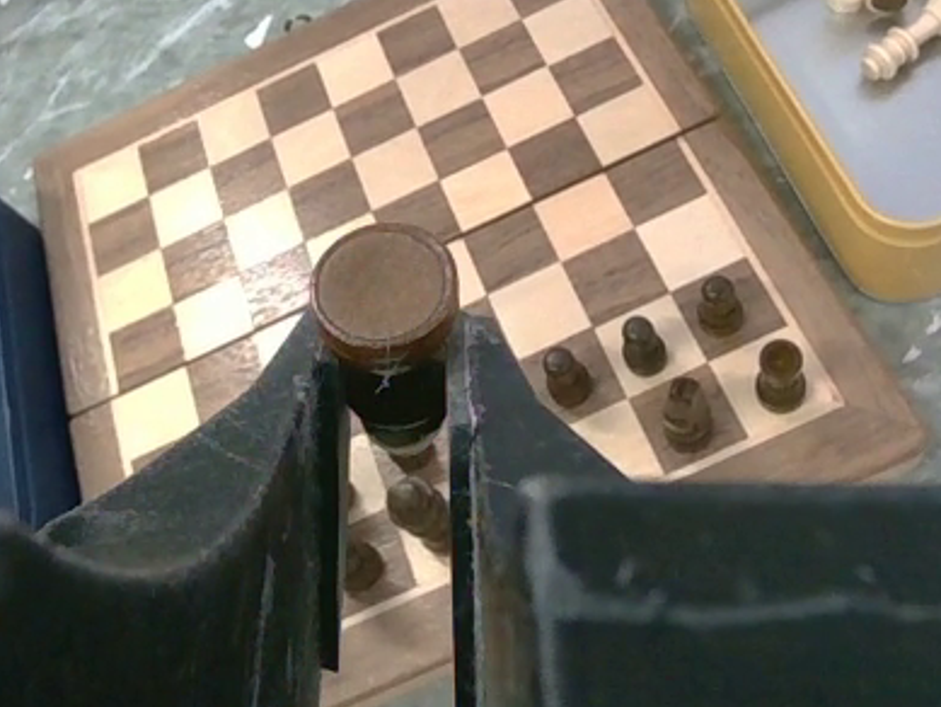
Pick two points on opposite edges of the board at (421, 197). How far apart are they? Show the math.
Actual span ~ 32.0 cm
Opposite edges: (42, 205), (768, 191)
Apparent span = sqrt((768 - 42)**2 + (205 - 191)**2) = 726 px
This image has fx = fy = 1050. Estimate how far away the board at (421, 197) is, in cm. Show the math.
Distance = focal length * actual span / apparent span = 1050 * 32.0 / 726 = 46.3 cm
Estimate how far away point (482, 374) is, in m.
0.115
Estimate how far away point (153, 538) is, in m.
0.072
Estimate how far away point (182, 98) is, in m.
0.495
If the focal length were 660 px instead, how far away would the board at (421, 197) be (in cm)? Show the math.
Distance = focal length * actual span / apparent span = 660 * 32.0 / 726 = 29.1 cm
